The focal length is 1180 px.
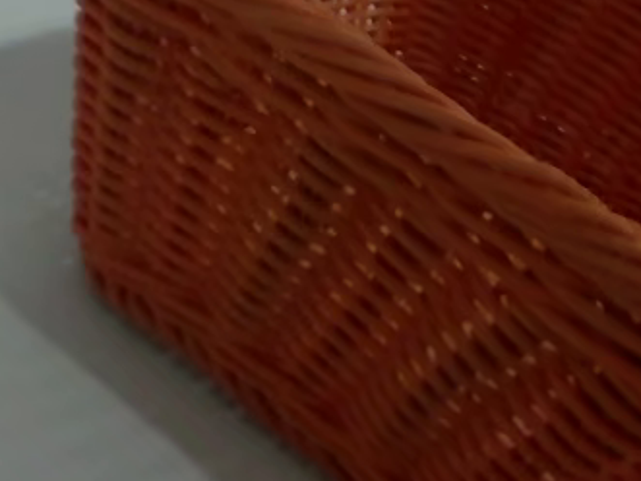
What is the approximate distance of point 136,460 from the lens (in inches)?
9.96

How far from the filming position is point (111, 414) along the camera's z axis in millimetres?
259

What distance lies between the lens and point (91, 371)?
0.266 meters

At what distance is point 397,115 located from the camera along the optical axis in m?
0.204

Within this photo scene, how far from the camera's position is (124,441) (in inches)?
10.06

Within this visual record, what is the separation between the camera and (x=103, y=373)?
268mm

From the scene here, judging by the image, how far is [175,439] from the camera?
264 mm
